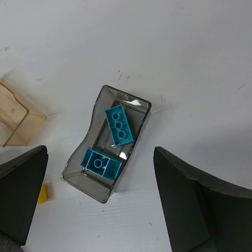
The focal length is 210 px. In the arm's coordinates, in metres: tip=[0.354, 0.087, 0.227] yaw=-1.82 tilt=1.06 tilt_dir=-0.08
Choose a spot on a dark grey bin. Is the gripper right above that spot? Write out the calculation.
Dark grey bin: pixel (85, 142)
Going straight down, the gripper lands at: (141, 155)
Offset right in the image ≈ -0.085 m
Offset up in the image ≈ 0.021 m
Image right, in the arm's axes = (cos(yaw), sin(yaw)) = (cos(-1.82), sin(-1.82)) = (-0.247, -0.969)
Image up, in the arm's axes = (-sin(yaw), cos(yaw)) = (0.969, -0.247)
Move = offset right * image right + offset up * image up = -0.085 * (-0.247, -0.969) + 0.021 * (0.969, -0.247) = (0.041, 0.077) m
Goal = tip + move = (0.354, 0.087) + (0.041, 0.077) = (0.395, 0.164) m
Length of the move = sqrt(0.041^2 + 0.077^2) = 0.087 m
Lined up (within 0.02 m)? 0.087 >= 0.02, so no
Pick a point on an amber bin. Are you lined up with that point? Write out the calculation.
Amber bin: pixel (0, 113)
Going straight down, the gripper lands at: (141, 155)
Offset right in the image ≈ -0.295 m
Offset up in the image ≈ 0.087 m
Image right, in the arm's axes = (cos(yaw), sin(yaw)) = (cos(-1.82), sin(-1.82)) = (-0.247, -0.969)
Image up, in the arm's axes = (-sin(yaw), cos(yaw)) = (0.969, -0.247)
Move = offset right * image right + offset up * image up = -0.295 * (-0.247, -0.969) + 0.087 * (0.969, -0.247) = (0.157, 0.264) m
Goal = tip + move = (0.354, 0.087) + (0.157, 0.264) = (0.511, 0.351) m
Length of the move = sqrt(0.157^2 + 0.264^2) = 0.307 m
Lined up (within 0.02 m)? 0.307 >= 0.02, so no
